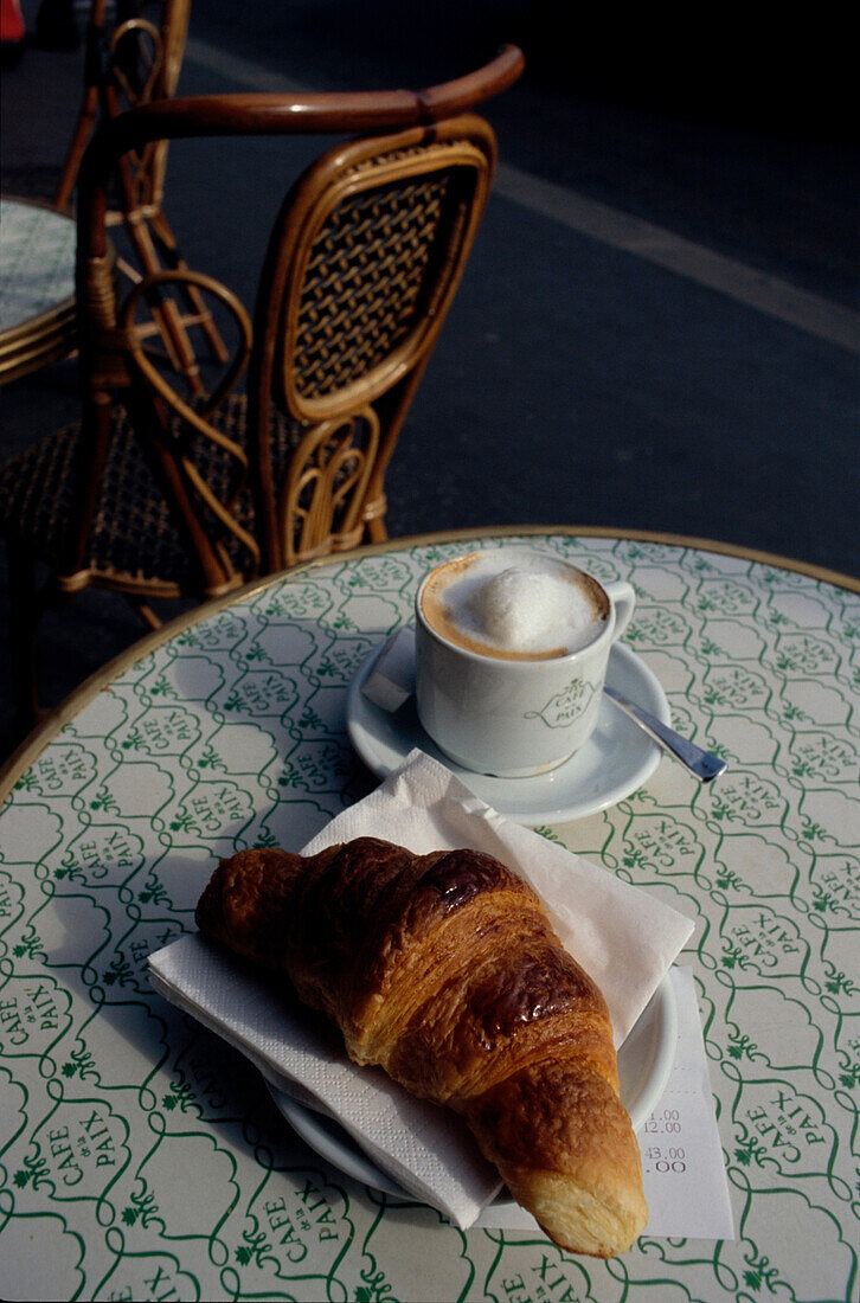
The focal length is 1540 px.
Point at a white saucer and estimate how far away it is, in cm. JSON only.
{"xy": [630, 1071], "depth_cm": 49.9}
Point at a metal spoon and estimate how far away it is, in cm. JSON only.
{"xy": [672, 740], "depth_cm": 62.5}
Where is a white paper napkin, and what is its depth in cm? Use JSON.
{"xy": [368, 1095], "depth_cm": 48.5}
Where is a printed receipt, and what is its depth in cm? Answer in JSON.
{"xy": [672, 1146], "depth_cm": 50.0}
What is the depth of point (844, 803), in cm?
62.9
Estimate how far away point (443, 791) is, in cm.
57.4
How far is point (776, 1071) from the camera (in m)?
0.524
